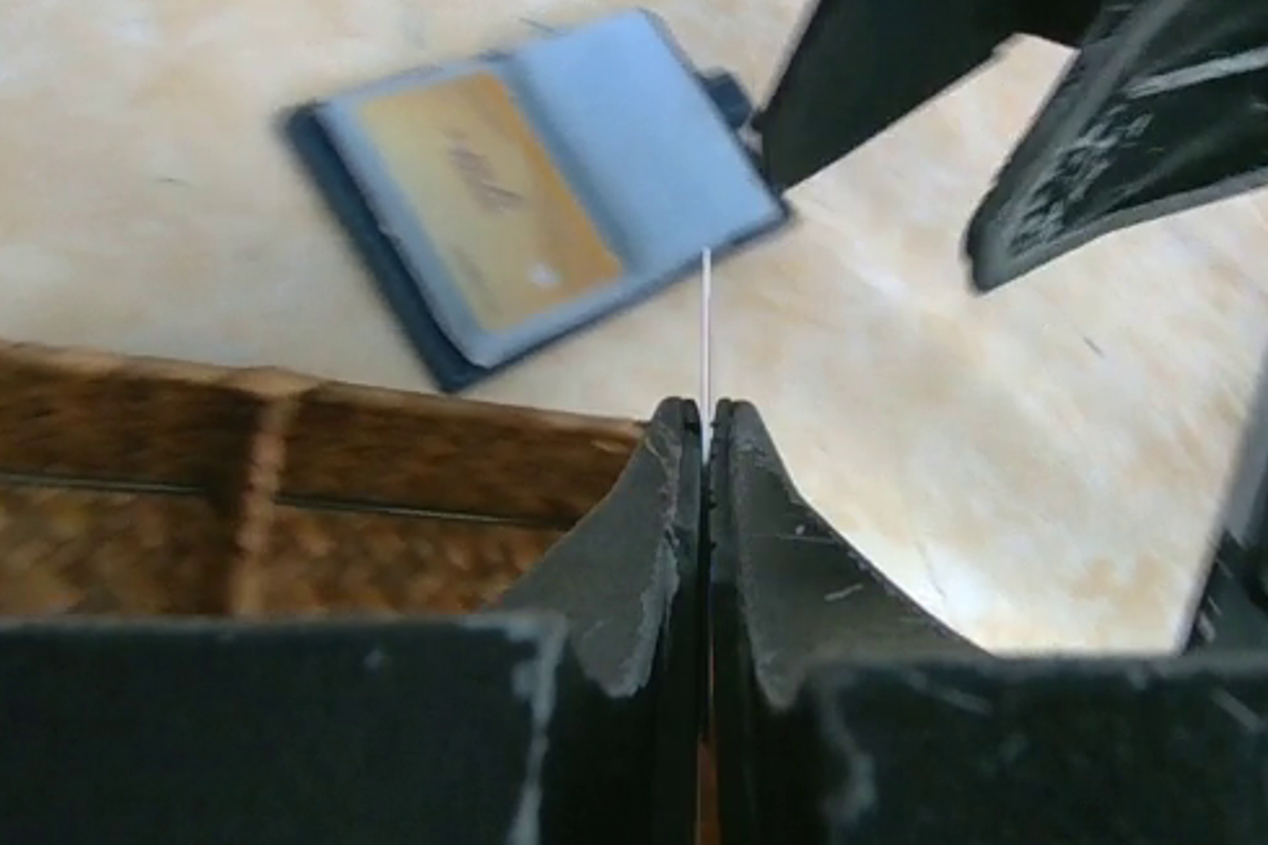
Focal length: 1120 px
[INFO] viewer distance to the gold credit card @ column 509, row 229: 35.6 centimeters
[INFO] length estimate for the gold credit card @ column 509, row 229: 8.4 centimeters
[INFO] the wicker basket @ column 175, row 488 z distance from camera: 28.1 centimeters
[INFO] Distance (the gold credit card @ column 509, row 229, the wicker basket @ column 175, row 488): 12.4 centimeters
